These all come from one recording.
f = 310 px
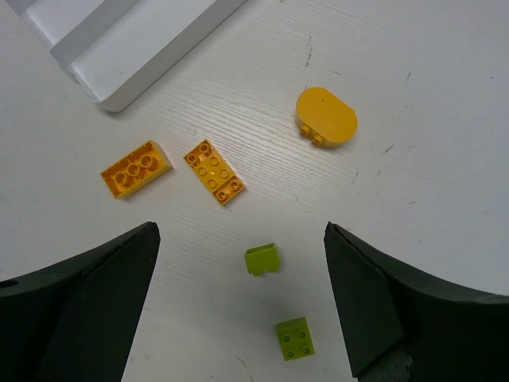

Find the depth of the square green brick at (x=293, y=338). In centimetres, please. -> Its depth is about 30.7cm.
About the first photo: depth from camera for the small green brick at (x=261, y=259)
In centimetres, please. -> 29.8cm or so.
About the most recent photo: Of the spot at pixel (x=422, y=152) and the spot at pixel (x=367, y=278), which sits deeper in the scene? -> The spot at pixel (x=422, y=152) is deeper.
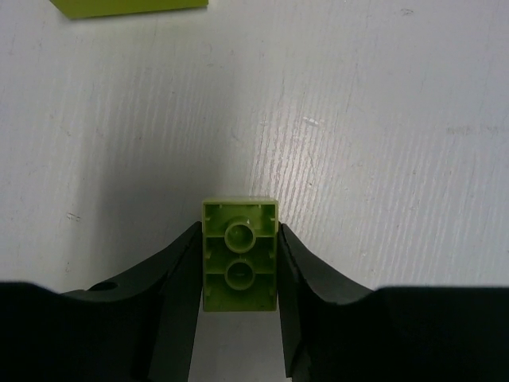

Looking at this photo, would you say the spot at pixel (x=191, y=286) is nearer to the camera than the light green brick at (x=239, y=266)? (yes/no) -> yes
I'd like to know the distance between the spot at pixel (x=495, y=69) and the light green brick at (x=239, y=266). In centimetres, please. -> It's about 15.9cm.
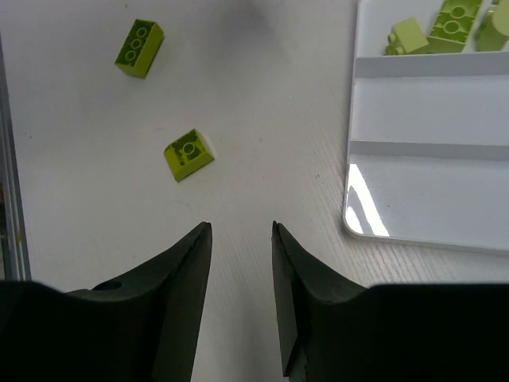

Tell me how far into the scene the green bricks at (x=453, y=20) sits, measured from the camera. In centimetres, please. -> Approximately 27.1cm.
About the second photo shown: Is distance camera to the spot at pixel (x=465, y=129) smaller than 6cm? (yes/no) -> no
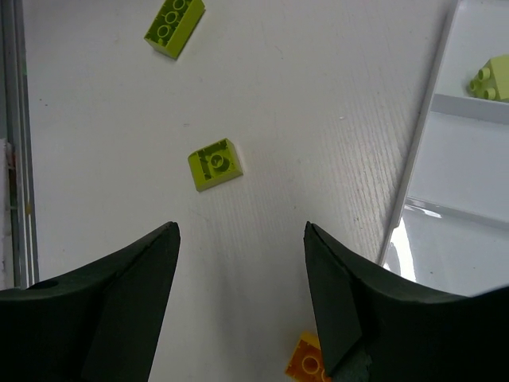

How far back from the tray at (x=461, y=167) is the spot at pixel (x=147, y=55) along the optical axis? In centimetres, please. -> 9.7cm, approximately.
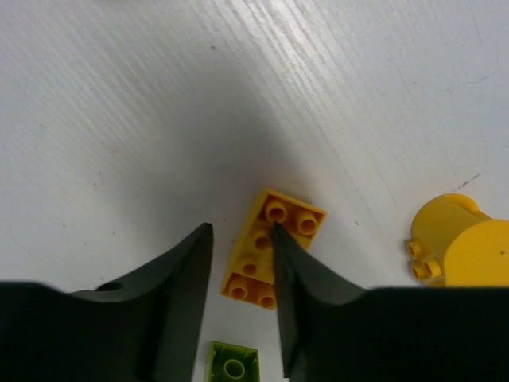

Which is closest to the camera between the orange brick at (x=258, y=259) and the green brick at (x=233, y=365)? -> The orange brick is closer.
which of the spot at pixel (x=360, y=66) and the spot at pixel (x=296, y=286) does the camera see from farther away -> The spot at pixel (x=360, y=66) sits farther back.
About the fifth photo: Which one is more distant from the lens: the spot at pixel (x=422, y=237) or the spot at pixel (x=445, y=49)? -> The spot at pixel (x=422, y=237).
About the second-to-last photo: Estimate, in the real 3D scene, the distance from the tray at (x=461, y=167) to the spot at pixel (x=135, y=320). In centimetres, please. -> The distance is about 25.5cm.
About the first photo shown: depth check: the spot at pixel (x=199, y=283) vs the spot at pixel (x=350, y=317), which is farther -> The spot at pixel (x=199, y=283) is further.
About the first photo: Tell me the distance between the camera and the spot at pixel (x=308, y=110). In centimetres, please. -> About 29.6cm from the camera.
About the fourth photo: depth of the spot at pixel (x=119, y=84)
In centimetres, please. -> It's about 34.5cm away.
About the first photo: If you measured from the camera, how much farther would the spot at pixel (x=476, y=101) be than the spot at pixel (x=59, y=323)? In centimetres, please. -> About 24.3cm.
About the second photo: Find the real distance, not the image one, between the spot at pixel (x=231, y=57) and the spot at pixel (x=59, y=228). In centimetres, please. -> It's about 11.3cm.
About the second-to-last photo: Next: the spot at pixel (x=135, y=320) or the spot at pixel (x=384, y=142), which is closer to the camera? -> The spot at pixel (x=135, y=320) is closest.
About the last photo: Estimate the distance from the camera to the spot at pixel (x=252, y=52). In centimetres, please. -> It's about 13.5cm away.
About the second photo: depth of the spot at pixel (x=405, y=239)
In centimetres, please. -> 15.7cm.
